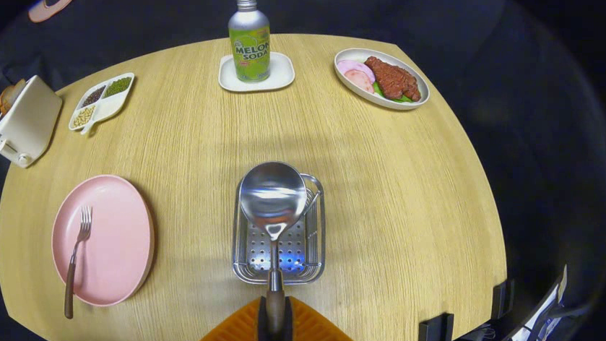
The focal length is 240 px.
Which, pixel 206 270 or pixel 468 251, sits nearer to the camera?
pixel 206 270

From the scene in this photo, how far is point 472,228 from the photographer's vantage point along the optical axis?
303 mm

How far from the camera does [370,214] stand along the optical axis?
0.29 metres

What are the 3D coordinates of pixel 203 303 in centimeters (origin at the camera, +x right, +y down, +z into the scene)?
(-11.6, 17.8, 21.9)

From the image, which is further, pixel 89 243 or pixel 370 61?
pixel 370 61

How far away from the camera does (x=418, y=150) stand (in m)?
0.36

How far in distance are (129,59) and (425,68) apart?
0.90m

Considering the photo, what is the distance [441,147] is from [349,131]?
0.17 meters

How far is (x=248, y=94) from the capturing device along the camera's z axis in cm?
38.4

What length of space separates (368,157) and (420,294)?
0.763ft

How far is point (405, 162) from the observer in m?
0.34

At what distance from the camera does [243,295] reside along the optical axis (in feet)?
0.76

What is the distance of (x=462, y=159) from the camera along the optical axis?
1.202 ft

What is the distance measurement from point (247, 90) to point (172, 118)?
0.446 feet

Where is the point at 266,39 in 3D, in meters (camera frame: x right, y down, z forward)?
(-0.047, -0.237, 0.313)

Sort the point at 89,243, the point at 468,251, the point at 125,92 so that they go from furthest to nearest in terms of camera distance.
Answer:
the point at 125,92
the point at 468,251
the point at 89,243

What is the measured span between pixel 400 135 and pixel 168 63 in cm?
51.5

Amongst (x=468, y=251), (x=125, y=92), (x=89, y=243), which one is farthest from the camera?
(x=125, y=92)

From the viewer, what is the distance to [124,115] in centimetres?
34.9

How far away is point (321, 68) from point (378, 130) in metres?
0.19

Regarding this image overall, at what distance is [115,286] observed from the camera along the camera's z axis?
0.663ft

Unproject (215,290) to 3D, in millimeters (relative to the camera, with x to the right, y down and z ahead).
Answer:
(-101, 159, 230)

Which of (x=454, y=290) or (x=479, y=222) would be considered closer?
(x=454, y=290)
